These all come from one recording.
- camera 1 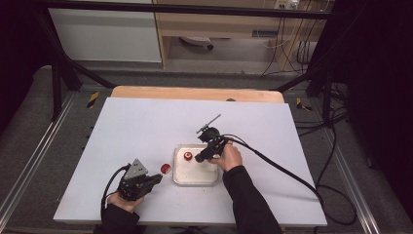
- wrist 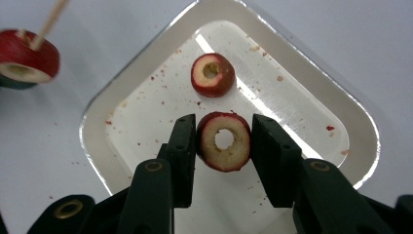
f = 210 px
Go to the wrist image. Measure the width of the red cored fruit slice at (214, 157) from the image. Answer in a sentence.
My estimate is 21 millimeters.
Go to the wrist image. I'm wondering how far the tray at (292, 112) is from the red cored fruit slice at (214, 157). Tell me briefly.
Looks like 75 millimeters.
